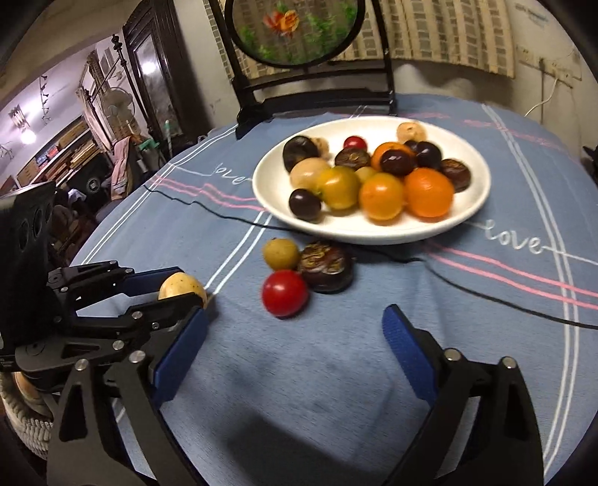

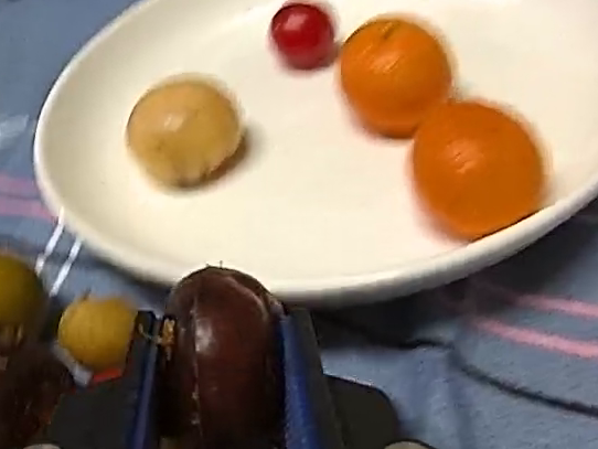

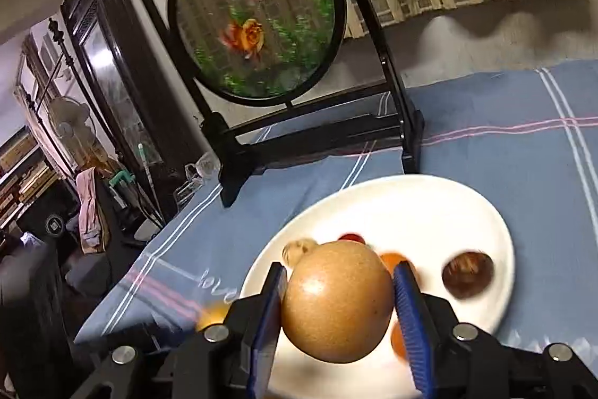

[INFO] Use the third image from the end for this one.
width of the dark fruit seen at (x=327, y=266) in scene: 38 mm.
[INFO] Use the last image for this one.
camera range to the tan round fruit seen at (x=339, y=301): 99 mm.
